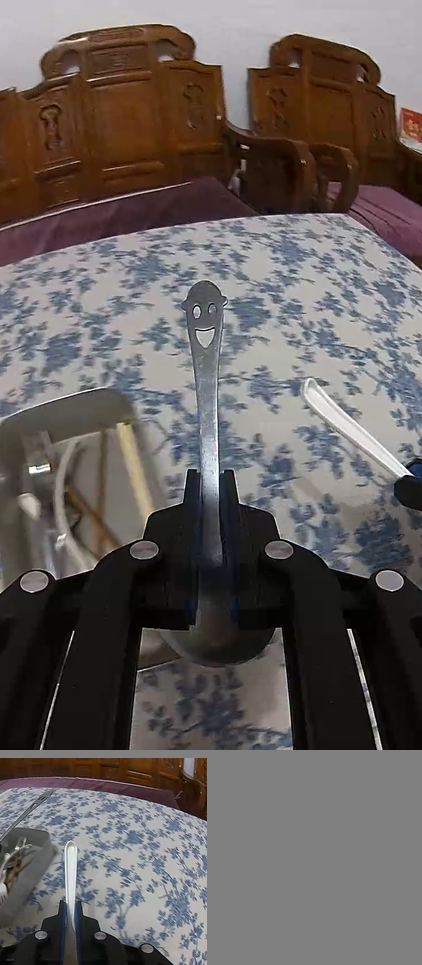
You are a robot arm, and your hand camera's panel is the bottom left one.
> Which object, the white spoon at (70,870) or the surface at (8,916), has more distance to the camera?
The surface at (8,916).
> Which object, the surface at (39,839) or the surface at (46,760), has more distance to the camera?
The surface at (46,760).
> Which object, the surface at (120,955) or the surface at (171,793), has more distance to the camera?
The surface at (171,793).
